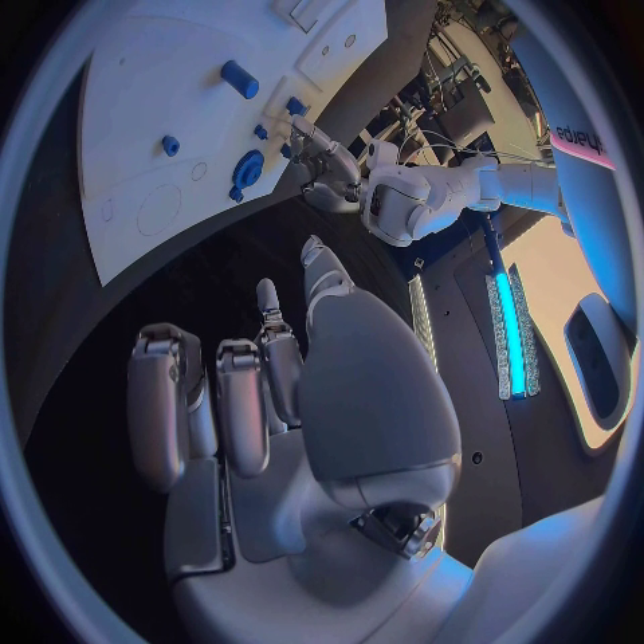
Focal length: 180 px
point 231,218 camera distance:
0.4 m.
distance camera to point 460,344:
1.4 m.
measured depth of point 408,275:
2.7 m.
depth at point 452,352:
1.4 m.
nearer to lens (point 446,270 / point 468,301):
Point 468,301.
